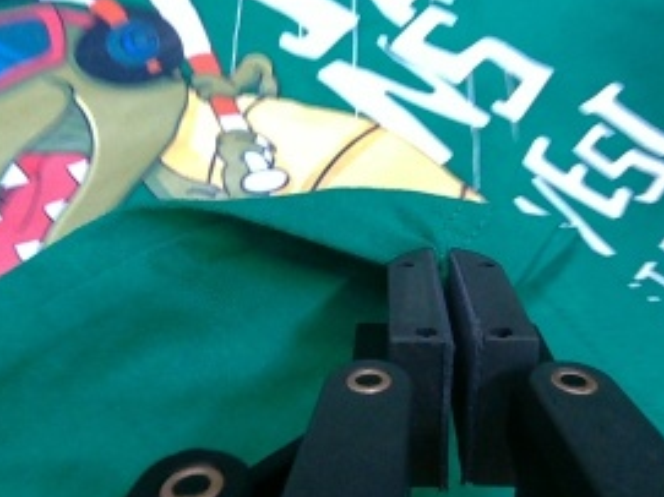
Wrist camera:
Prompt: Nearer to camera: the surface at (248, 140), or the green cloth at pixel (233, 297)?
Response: the green cloth at pixel (233, 297)

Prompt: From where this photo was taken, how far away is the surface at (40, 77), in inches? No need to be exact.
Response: 6 in

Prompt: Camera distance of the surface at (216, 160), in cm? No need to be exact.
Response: 13 cm

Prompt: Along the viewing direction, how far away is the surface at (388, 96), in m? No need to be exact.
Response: 0.15 m

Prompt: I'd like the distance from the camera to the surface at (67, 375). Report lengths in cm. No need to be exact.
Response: 9 cm

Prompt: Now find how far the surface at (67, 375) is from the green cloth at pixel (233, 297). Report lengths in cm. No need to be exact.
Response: 3 cm

